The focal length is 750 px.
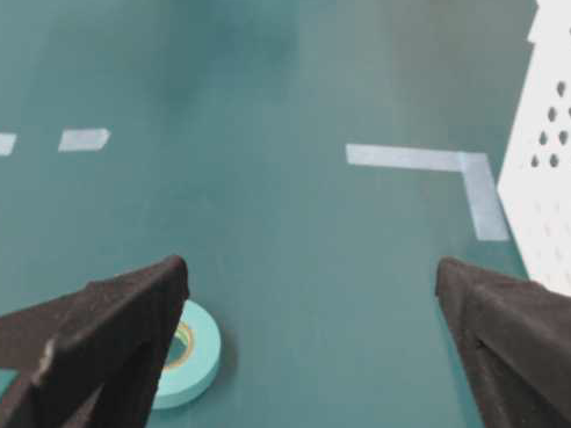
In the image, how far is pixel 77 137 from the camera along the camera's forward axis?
444mm

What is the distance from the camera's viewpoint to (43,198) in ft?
1.333

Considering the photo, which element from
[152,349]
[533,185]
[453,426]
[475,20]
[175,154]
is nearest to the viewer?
[152,349]

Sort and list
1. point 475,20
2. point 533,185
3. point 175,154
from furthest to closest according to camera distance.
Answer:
point 475,20 > point 175,154 > point 533,185

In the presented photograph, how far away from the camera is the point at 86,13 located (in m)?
0.535

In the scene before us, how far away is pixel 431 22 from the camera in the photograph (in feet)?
1.862

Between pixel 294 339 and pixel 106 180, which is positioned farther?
pixel 106 180

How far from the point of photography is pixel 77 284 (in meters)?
0.368

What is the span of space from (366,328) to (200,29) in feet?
0.885

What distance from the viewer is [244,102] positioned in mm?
479

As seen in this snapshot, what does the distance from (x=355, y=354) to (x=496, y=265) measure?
0.100 m

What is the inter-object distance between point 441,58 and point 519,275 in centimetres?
19.9

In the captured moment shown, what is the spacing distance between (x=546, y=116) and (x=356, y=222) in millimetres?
112

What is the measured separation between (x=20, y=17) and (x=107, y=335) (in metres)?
0.469

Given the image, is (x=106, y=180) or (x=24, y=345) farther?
(x=106, y=180)

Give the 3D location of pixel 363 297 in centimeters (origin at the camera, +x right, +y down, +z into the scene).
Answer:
(3.9, 4.2, 37.7)

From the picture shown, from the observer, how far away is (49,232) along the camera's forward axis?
390 millimetres

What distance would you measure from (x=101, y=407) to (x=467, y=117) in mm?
405

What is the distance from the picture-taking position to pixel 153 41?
1.701 feet

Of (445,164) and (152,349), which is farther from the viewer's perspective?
(445,164)

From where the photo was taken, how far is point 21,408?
0.266ft

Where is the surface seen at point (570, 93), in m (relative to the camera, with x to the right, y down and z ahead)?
(0.125, -0.053, 0.332)

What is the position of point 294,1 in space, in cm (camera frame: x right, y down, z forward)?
(0.7, -15.9, 57.2)
